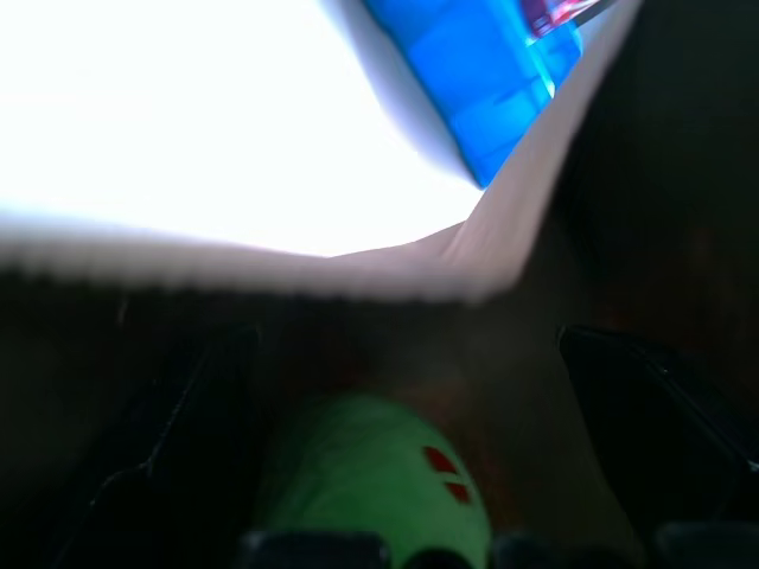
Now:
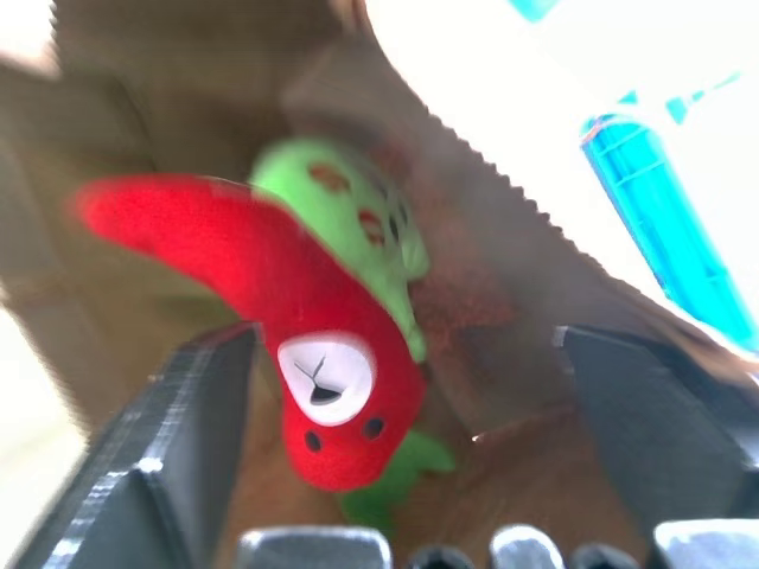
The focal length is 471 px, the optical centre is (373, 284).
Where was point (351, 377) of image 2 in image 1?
out of view
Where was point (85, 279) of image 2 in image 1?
out of view
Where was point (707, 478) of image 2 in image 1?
on the gripper
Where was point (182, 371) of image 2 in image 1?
on the gripper
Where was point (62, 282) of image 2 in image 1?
out of view
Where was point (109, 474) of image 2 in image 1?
on the gripper
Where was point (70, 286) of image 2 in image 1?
out of view
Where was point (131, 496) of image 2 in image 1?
on the gripper
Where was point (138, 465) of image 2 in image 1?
on the gripper
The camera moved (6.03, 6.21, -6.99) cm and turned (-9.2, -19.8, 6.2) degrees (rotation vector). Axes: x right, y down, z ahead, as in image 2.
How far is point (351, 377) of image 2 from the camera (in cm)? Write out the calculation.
Same point in image 1: out of view, so can't triangulate
Estimated depth ≈ 14.4 cm
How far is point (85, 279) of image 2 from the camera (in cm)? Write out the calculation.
Same point in image 1: out of view, so can't triangulate
Estimated depth ≈ 15.2 cm
